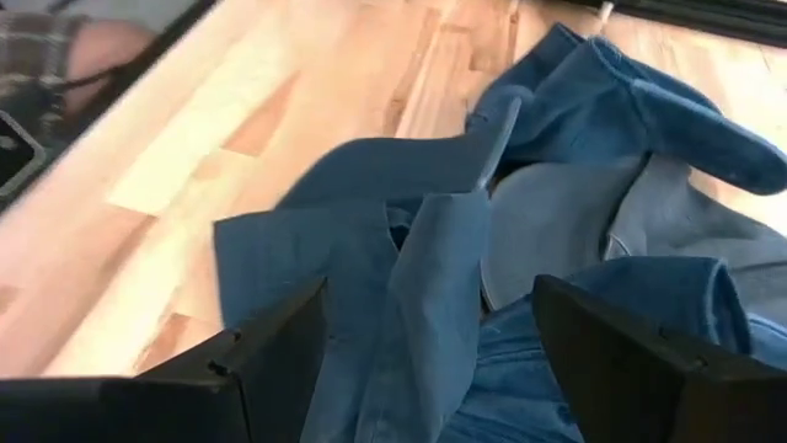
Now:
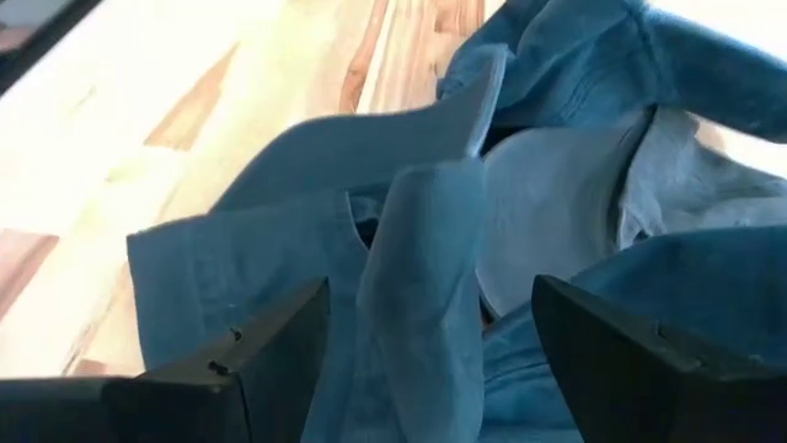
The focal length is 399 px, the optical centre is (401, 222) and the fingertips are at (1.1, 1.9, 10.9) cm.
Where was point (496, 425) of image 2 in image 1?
[481, 392]
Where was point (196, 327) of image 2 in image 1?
[263, 295]
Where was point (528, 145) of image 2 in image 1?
[535, 177]
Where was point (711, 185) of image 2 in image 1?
[698, 225]
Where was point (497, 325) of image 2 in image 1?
[491, 316]
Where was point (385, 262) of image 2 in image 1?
[412, 259]
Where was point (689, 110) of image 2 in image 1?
[679, 159]
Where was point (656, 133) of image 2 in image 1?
[646, 176]
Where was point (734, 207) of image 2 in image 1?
[712, 245]
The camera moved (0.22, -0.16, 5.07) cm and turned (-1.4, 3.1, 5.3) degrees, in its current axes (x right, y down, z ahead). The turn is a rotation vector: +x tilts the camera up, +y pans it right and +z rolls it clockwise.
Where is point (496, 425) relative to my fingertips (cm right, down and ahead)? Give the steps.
Match in image 1: (481, 392)
Lens distortion: small
Corrected for the turn = (481, 392) rotated by (1.4, -3.1, -5.3) degrees = (473, 372)
Parallax in y = 372 − 425 = -53 px
Pixels from centre = 372 − 222 = 150 px
Depth = (focal length × move down − pixels from centre × move ahead) ÷ parallax = (399 × (-0.16) − 150 × 5.07) ÷ (-53) = (-63.84 − 760.5) ÷ (-53) = -824.34 ÷ (-53) = 15.6 cm
Right of the camera = (x − centre x) × depth ÷ focal length = (496 − 401) × 15.6 ÷ 399 = 3.7 cm
Down from the camera = (y − centre y) × depth ÷ focal length = (425 − 222) × 15.6 ÷ 399 = 7.9 cm
From the fingertips = (right, down, depth) − fingertips = (3.7, 7.9, 15.6) − (1.1, 1.9, 10.9) = (2.6, 6.0, 4.7) cm
Is that point where the fingertips would close? no
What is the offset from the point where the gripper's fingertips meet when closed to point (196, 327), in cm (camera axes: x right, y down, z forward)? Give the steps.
Match in image 1: (263, 295)
Lens distortion: small
Corrected for the turn = (263, 295) rotated by (1.4, -3.1, -5.3) degrees = (246, 300)
Parallax in x = 246 − 196 = 50 px
Pixels from centre = 246 − 401 = -155 px
Depth = (focal length × move right − pixels from centre × move ahead) ÷ parallax = (399 × 0.22 − (-155) × 5.07) ÷ 50 = (87.78 − (-785.85)) ÷ 50 = 873.63 ÷ 50 = 17.5 cm
Right of the camera = (x − centre x) × depth ÷ focal length = (196 − 401) × 17.5 ÷ 399 = -9.0 cm
Down from the camera = (y − centre y) × depth ÷ focal length = (327 − 222) × 17.5 ÷ 399 = 4.6 cm
From the fingertips = (right, down, depth) − fingertips = (-9.0, 4.6, 17.5) − (1.1, 1.9, 10.9) = (-10.1, 2.7, 6.6) cm
Is that point where the fingertips would close? no
